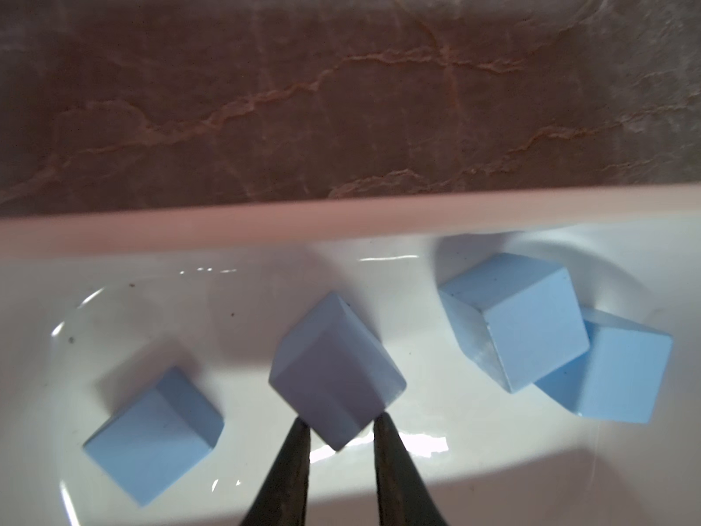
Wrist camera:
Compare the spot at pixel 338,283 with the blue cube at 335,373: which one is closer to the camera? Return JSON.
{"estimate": "blue cube at 335,373"}
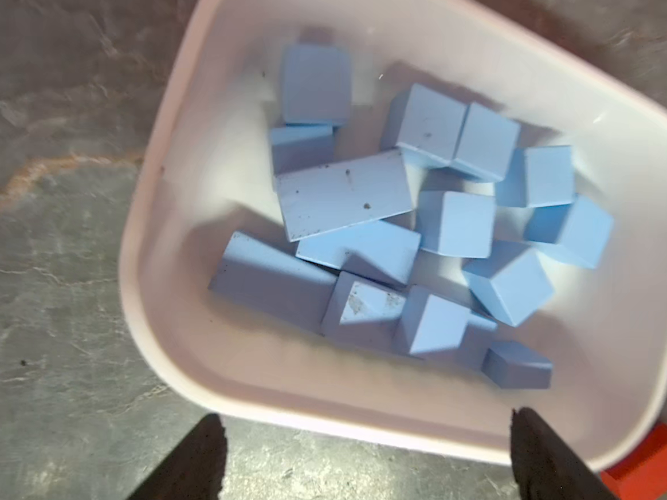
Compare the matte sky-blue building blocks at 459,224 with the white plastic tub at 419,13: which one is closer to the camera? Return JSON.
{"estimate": "white plastic tub"}
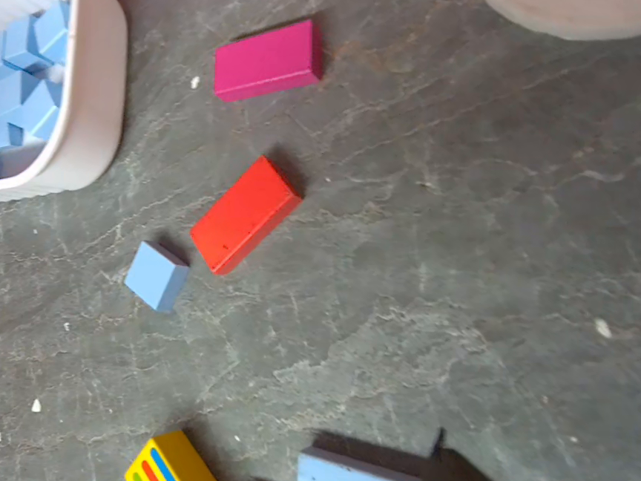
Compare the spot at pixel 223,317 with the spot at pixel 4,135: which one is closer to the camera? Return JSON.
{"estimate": "spot at pixel 223,317"}
